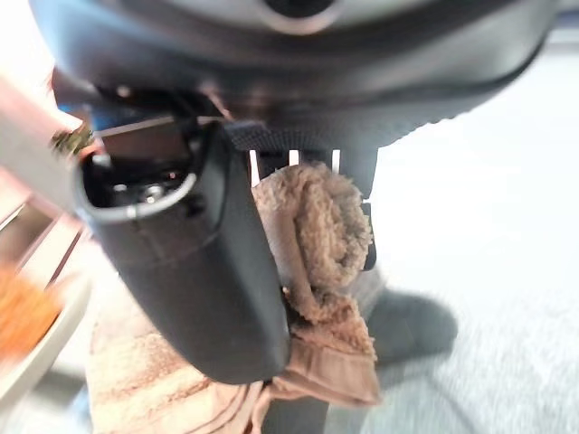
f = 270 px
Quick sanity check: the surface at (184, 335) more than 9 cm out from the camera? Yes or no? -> no
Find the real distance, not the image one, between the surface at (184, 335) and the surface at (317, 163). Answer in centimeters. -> about 6.6 cm
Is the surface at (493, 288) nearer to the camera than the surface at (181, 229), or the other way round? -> the surface at (181, 229)
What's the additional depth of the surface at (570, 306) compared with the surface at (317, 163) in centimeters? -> about 3.1 cm
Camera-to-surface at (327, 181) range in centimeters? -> about 9.4 cm
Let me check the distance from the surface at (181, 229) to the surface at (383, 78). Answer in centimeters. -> about 4.5 cm
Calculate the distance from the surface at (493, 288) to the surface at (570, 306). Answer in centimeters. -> about 3.0 cm
